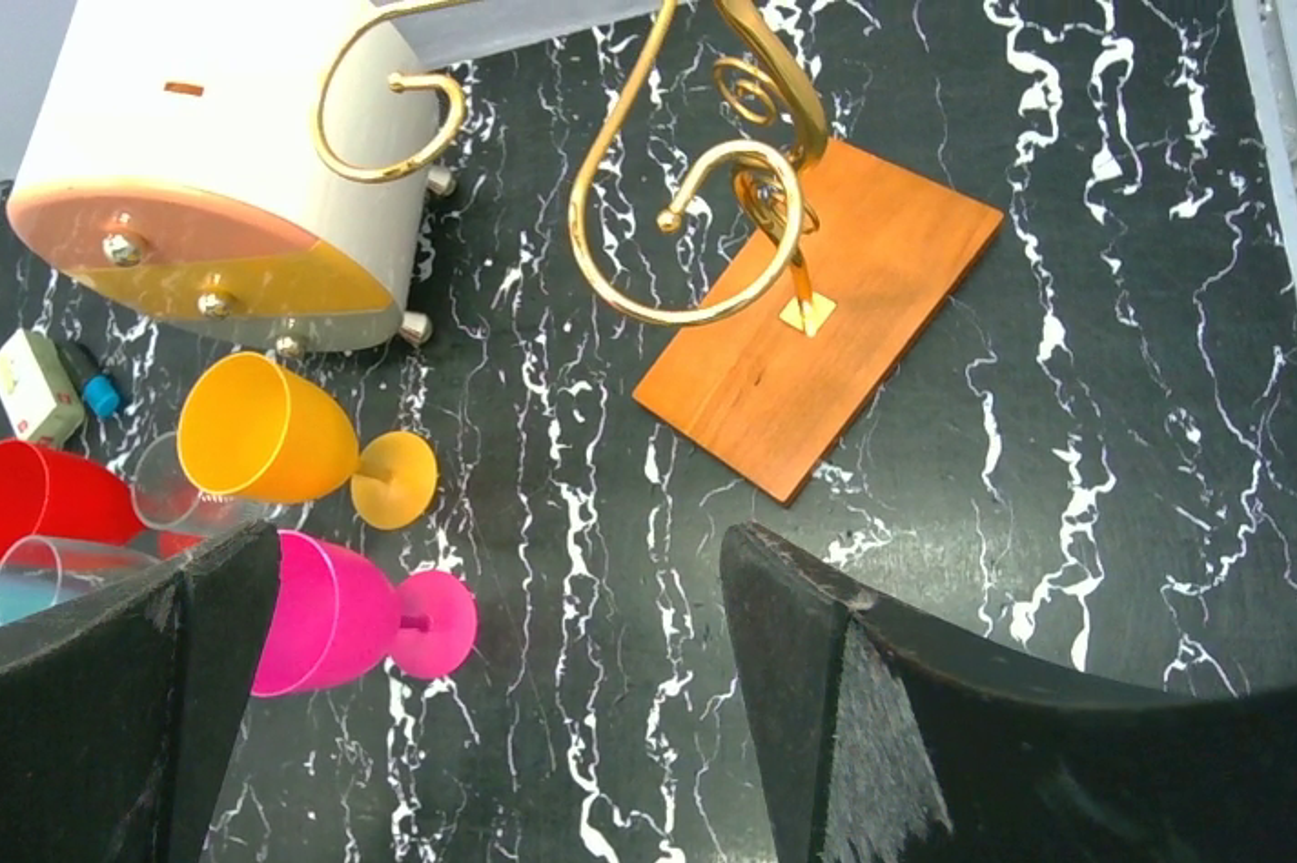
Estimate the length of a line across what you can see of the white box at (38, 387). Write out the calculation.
Actual span ≈ 6.5 cm
Edges: (3, 404), (66, 374)
Span in pixels = √((66 - 3)² + (404 - 374)²) = 70 px
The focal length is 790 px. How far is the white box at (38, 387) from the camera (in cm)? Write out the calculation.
Depth = focal length × actual span / span in pixels = 790 × 6.5 / 70 = 73.4 cm
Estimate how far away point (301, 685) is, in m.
0.394
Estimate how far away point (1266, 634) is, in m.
0.380
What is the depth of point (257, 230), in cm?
42.4
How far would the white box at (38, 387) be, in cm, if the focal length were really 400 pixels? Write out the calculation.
Depth = focal length × actual span / span in pixels = 400 × 6.5 / 70 = 37.1 cm
